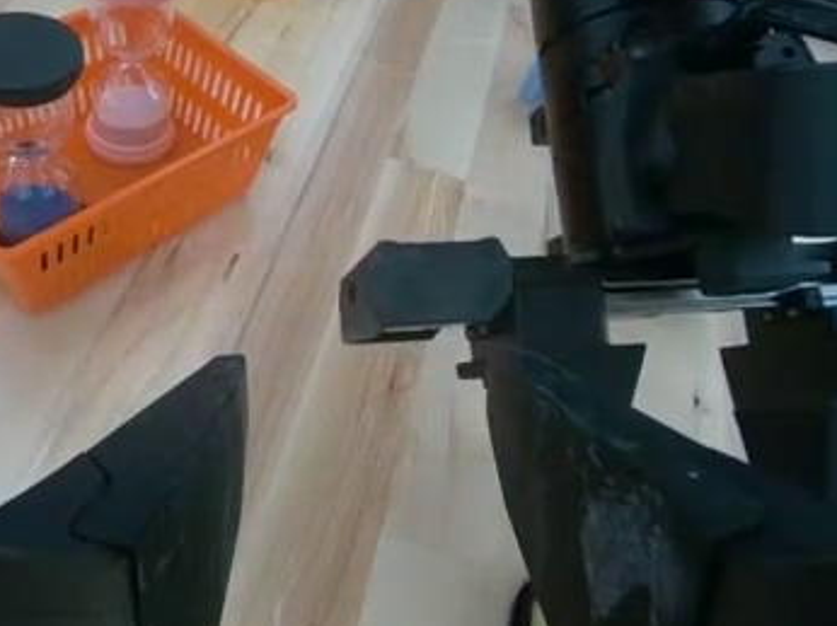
Q1. If only the gripper can move, must it move right to line up with the orange basket seen at (233, 102)?
A. No
B. Yes
A1. A.

Q2. Does moving the gripper forward 100 mm result in the fingertips stopping short of the orange basket seen at (233, 102)?
A. No
B. Yes
A2. B.

